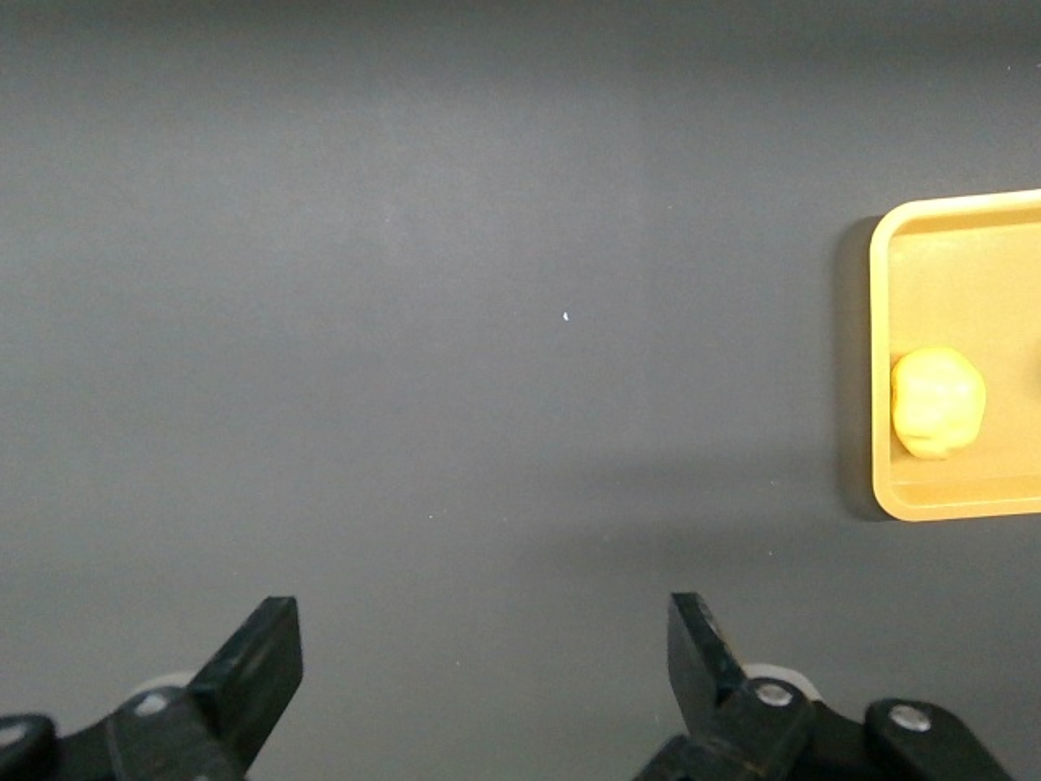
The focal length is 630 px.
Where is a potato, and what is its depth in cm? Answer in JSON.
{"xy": [936, 402], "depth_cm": 49.2}
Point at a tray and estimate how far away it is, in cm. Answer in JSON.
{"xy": [958, 490], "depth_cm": 54.3}
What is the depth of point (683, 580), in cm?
57.3
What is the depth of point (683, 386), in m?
0.549
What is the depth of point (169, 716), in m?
0.101
